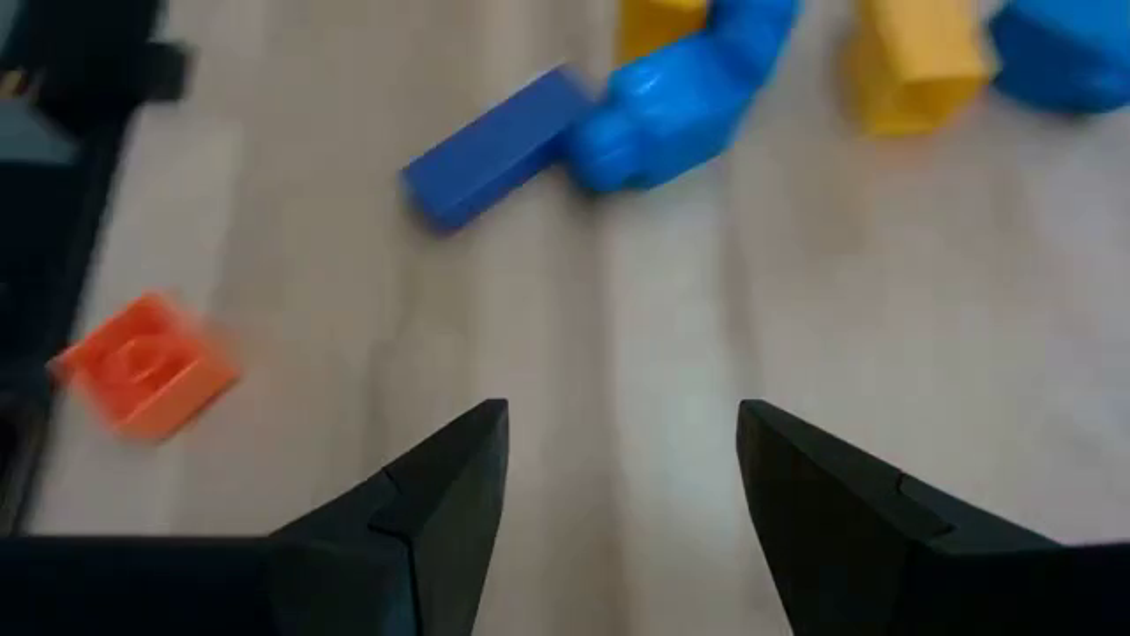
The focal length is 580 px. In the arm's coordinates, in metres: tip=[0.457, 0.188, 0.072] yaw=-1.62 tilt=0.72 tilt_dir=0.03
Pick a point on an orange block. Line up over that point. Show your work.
Orange block: pixel (143, 364)
Spot straight below the gripper: (619, 465)
Error right in the image ≈ -0.139 m
Error up in the image ≈ 0.025 m
Image right, in the arm's axes = (cos(yaw), sin(yaw)) = (cos(-1.62), sin(-1.62)) = (-0.049, -0.999)
Image up, in the arm's axes = (-sin(yaw), cos(yaw)) = (0.999, -0.049)
Move = error right × image right + error up × image up = -0.139 × (-0.049, -0.999) + 0.025 × (0.999, -0.049) = (0.032, 0.138) m
Goal = tip + move = (0.457, 0.188) + (0.032, 0.138) = (0.489, 0.326) m
Distance to move = √(0.032² + 0.138²) = 0.142 m
Lined up before the move (within 0.02 m)? 0.142 ≥ 0.02, so no
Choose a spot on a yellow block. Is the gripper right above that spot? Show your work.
Yellow block: pixel (913, 69)
Spot straight below the gripper: (619, 465)
Error right in the image ≈ 0.102 m
Error up in the image ≈ 0.126 m
Image right, in the arm's axes = (cos(yaw), sin(yaw)) = (cos(-1.62), sin(-1.62)) = (-0.049, -0.999)
Image up, in the arm's axes = (-sin(yaw), cos(yaw)) = (0.999, -0.049)
Move = error right × image right + error up × image up = 0.102 × (-0.049, -0.999) + 0.126 × (0.999, -0.049) = (0.121, -0.108) m
Goal = tip + move = (0.457, 0.188) + (0.121, -0.108) = (0.578, 0.080) m
Distance to move = √(0.121² + (-0.108)²) = 0.162 m
Lined up (within 0.02 m)? 0.162 ≥ 0.02, so no
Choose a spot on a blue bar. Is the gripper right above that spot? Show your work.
Blue bar: pixel (497, 152)
Spot straight below the gripper: (619, 465)
Error right in the image ≈ -0.039 m
Error up in the image ≈ 0.102 m
Image right, in the arm's axes = (cos(yaw), sin(yaw)) = (cos(-1.62), sin(-1.62)) = (-0.049, -0.999)
Image up, in the arm's axes = (-sin(yaw), cos(yaw)) = (0.999, -0.049)
Move = error right × image right + error up × image up = -0.039 × (-0.049, -0.999) + 0.102 × (0.999, -0.049) = (0.104, 0.034) m
Goal = tip + move = (0.457, 0.188) + (0.104, 0.034) = (0.561, 0.222) m
Distance to move = √(0.104² + 0.034²) = 0.109 m
Lined up (within 0.02 m)? 0.109 ≥ 0.02, so no
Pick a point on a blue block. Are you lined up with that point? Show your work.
Blue block: pixel (684, 106)
Spot straight below the gripper: (619, 465)
Error right in the image ≈ 0.024 m
Error up in the image ≈ 0.110 m
Image right, in the arm's axes = (cos(yaw), sin(yaw)) = (cos(-1.62), sin(-1.62)) = (-0.049, -0.999)
Image up, in the arm's axes = (-sin(yaw), cos(yaw)) = (0.999, -0.049)
Move = error right × image right + error up × image up = 0.024 × (-0.049, -0.999) + 0.110 × (0.999, -0.049) = (0.109, -0.029) m
Goal = tip + move = (0.457, 0.188) + (0.109, -0.029) = (0.566, 0.159) m
Distance to move = √(0.109² + (-0.029)²) = 0.113 m
Lined up (within 0.02 m)? 0.113 ≥ 0.02, so no
